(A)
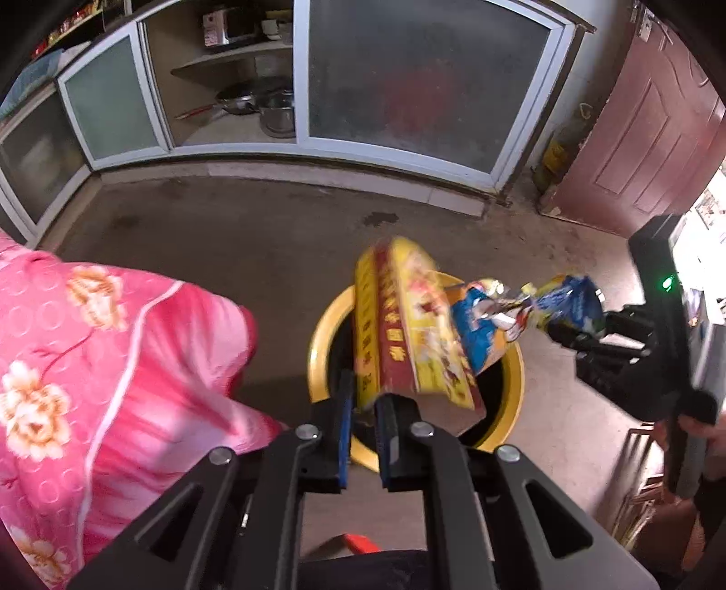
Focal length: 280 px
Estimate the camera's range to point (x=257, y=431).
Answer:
23.7cm
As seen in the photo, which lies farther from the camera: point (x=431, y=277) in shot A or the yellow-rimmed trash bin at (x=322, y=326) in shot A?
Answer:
The yellow-rimmed trash bin at (x=322, y=326) in shot A
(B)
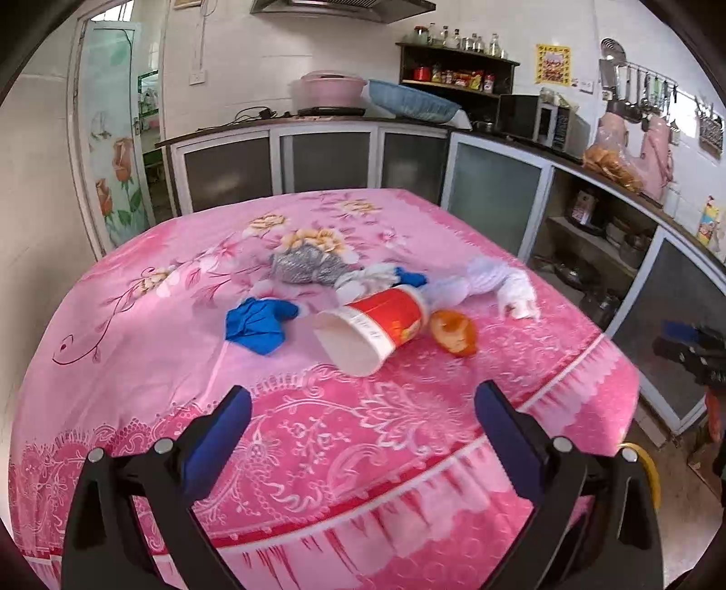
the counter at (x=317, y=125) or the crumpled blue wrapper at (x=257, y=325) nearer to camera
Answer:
The crumpled blue wrapper
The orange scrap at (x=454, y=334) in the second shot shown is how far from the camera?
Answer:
26.3cm
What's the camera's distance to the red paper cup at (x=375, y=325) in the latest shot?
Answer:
21.6cm
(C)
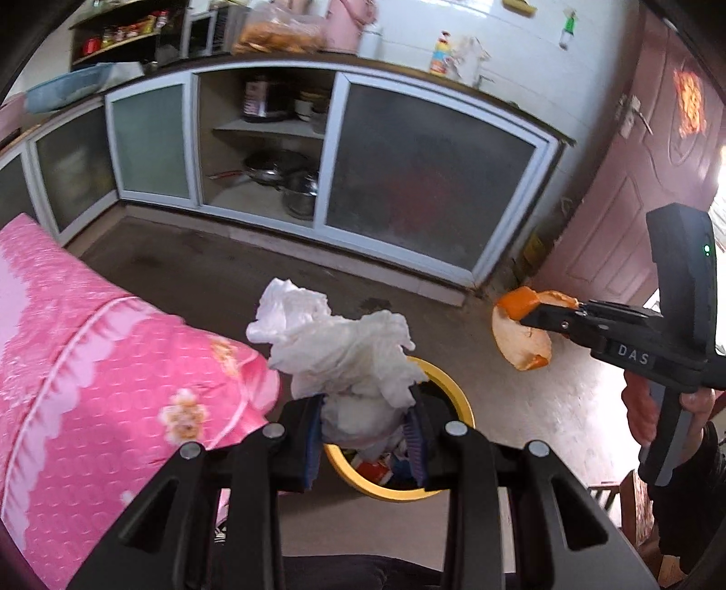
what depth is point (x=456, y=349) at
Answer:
91.2cm
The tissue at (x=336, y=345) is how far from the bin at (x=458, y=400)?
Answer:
47.1cm
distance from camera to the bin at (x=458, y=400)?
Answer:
48.5cm
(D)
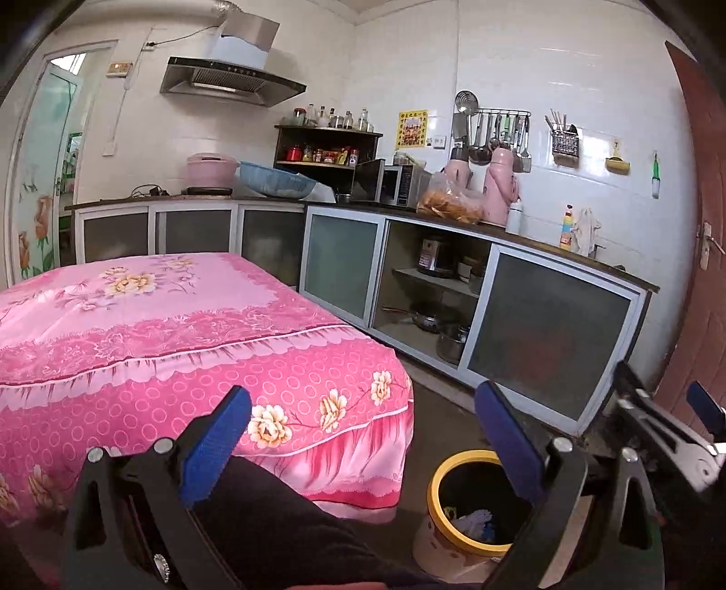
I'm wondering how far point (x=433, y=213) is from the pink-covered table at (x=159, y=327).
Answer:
105.5cm
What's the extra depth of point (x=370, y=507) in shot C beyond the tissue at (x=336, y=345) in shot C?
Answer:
45.9cm
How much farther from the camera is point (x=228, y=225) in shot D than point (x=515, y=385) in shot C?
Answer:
48.3cm
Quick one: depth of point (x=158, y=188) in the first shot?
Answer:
82.3cm
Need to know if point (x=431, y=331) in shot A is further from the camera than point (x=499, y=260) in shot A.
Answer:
Nope
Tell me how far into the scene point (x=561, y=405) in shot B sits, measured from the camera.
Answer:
21.2cm
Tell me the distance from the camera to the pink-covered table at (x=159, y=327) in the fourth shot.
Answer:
32.1cm
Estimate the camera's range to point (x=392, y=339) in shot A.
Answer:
11.7cm
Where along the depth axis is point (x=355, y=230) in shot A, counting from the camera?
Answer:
76.1cm
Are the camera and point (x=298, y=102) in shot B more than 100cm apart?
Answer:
Yep
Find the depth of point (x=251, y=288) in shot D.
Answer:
54.2cm
